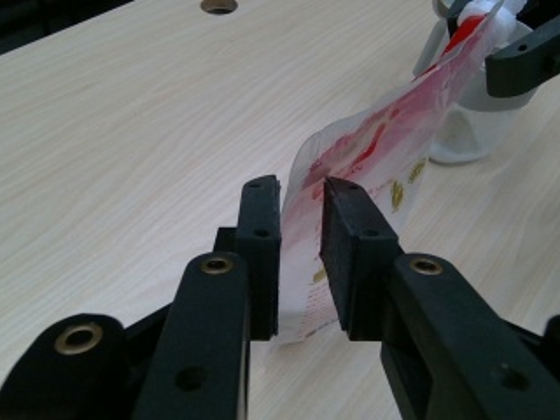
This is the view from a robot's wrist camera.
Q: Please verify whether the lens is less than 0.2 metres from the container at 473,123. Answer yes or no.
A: No.
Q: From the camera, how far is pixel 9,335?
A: Approx. 0.249 metres.
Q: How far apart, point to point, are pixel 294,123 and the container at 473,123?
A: Approx. 0.160 metres.
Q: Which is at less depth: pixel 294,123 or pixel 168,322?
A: Pixel 168,322.
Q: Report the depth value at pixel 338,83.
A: Approx. 0.420 metres.
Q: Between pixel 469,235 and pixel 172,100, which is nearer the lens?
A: Pixel 469,235.
